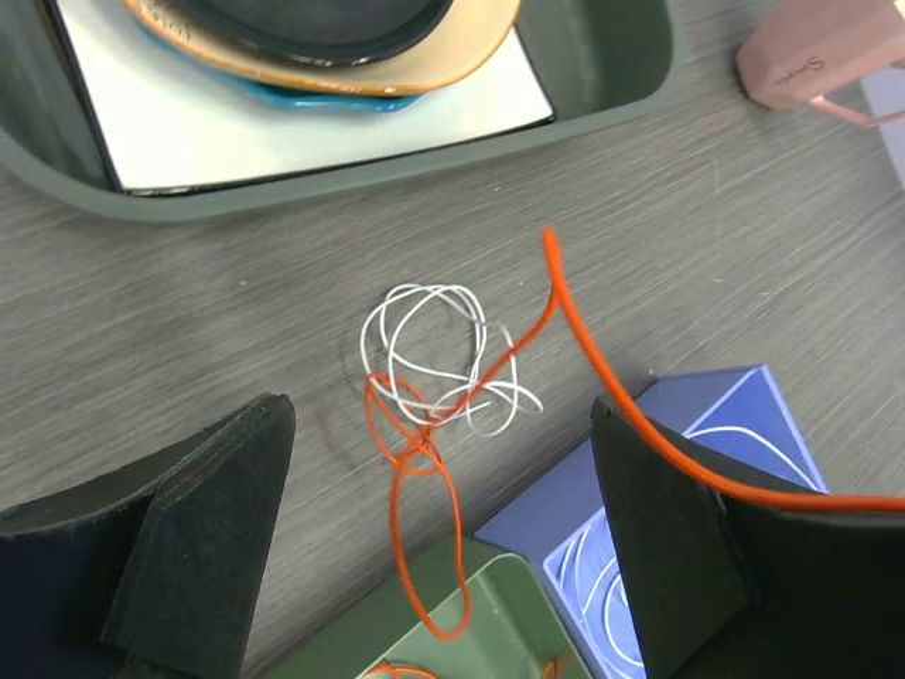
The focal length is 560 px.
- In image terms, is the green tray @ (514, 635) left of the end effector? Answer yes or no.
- No.
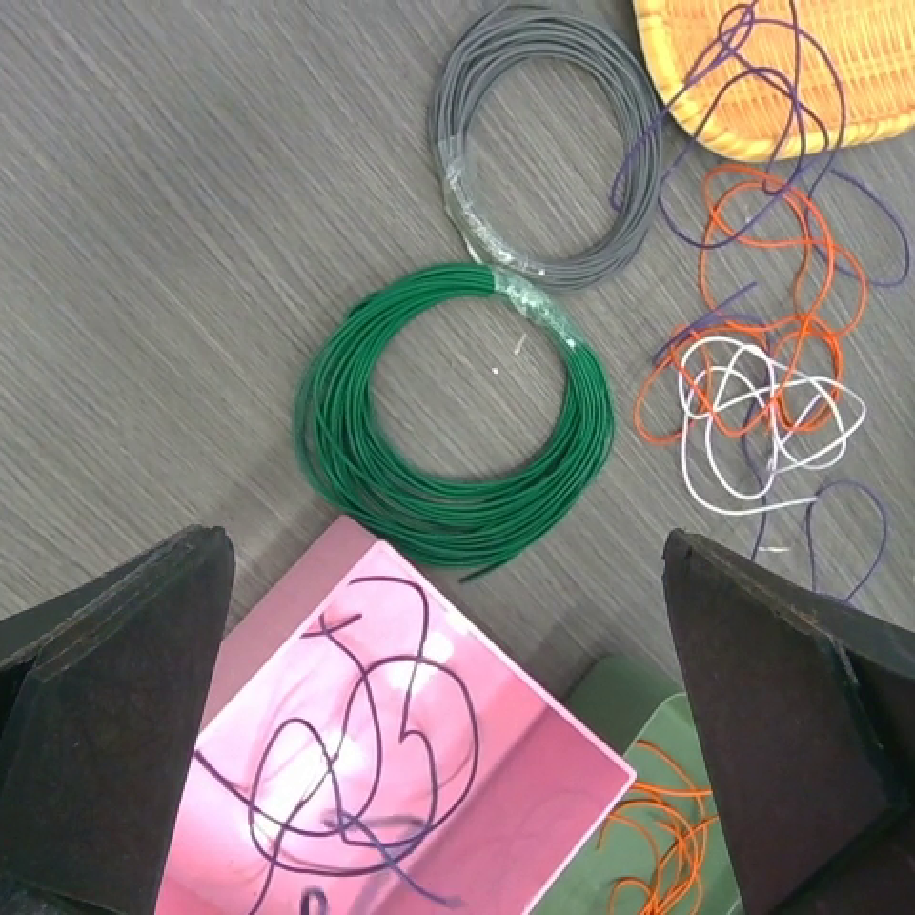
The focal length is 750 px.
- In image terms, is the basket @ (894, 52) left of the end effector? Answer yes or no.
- No.
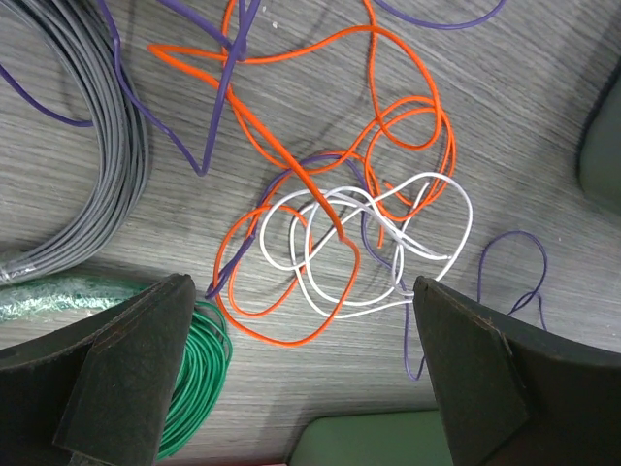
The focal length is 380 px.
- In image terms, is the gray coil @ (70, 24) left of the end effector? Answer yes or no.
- Yes.
